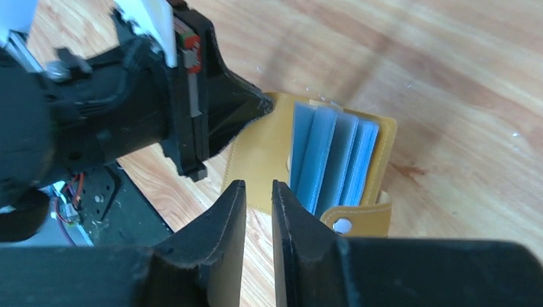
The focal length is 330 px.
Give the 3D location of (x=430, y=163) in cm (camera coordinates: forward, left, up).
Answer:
(22.4, -10.7, -0.7)

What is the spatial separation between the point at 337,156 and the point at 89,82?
145 millimetres

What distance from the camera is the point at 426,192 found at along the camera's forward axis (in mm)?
226

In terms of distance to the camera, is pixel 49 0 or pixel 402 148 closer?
pixel 402 148

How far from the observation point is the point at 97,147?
16.3 centimetres

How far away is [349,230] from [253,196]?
0.122 m

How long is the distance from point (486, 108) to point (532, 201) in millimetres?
61

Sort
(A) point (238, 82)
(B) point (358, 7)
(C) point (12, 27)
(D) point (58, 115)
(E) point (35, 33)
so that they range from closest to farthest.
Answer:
(D) point (58, 115)
(A) point (238, 82)
(B) point (358, 7)
(E) point (35, 33)
(C) point (12, 27)

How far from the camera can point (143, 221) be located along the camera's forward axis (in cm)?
38.0

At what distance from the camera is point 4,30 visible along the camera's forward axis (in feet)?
1.804

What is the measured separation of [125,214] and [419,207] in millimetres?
330

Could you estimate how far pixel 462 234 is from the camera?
21.6 centimetres

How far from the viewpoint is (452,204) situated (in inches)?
8.60

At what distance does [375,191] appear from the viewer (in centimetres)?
20.5

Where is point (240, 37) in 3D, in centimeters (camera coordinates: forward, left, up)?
(30.2, 2.9, 10.8)

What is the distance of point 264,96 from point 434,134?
12.4 centimetres

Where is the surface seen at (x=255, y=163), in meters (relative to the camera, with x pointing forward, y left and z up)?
(0.280, 0.014, -0.009)

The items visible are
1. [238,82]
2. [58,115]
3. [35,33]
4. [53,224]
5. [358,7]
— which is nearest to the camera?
[58,115]

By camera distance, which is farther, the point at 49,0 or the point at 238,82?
the point at 49,0

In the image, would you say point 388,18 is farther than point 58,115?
Yes

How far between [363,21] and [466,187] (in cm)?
13.6

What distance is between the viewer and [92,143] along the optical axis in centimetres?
16.0

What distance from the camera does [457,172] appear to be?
21.6cm
